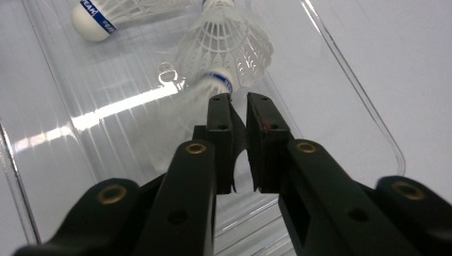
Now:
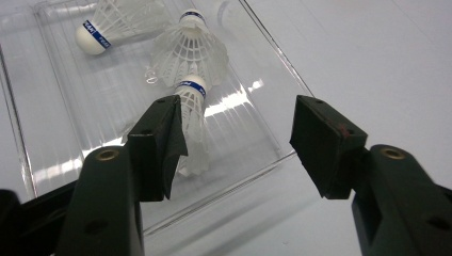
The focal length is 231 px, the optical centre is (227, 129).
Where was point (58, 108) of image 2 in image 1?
[55, 107]
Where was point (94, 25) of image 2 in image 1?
[95, 4]
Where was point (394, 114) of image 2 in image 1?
[434, 121]
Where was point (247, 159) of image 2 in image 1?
hidden
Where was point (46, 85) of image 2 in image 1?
[38, 78]
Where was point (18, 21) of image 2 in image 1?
out of view
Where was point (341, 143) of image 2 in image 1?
on the gripper
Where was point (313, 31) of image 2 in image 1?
[352, 17]
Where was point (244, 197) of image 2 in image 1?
[272, 216]
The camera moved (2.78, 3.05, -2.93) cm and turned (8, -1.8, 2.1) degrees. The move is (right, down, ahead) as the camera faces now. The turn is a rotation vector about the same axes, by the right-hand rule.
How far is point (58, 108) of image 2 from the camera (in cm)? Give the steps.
In image 1: (55, 107)
Lens distortion: small
Corrected for the turn = (55, 107) rotated by (-8, 1.8, -2.1) degrees = (66, 145)
Shift in y = 145 - 108 = 37 px
Pixels from centre = 145 - 129 = 16 px
Depth = (focal length * move down - pixels from centre * move ahead) / shift = (231 * 3.05 - 16 * (-2.93)) / 37 = (704.55 - (-46.88)) / 37 = 751.43 / 37 = 20.3 cm
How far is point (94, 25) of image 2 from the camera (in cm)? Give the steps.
In image 1: (95, 4)
Lens distortion: small
Corrected for the turn = (95, 4) rotated by (-8, 1.8, -2.1) degrees = (108, 49)
Shift in y = 49 - 25 = 24 px
Pixels from centre = 49 - 129 = -80 px
Depth = (focal length * move down - pixels from centre * move ahead) / shift = (231 * 3.05 - (-80) * (-2.93)) / 24 = (704.55 - 234.4) / 24 = 470.15 / 24 = 19.6 cm
